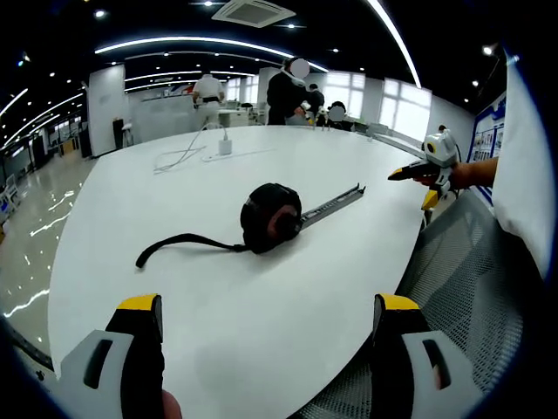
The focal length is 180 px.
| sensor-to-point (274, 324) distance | 16.7cm |
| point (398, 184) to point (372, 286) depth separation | 34.9cm |
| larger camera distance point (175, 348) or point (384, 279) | Point (384, 279) |
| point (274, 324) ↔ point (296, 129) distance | 135.1cm |
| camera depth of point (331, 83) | 482.5cm |
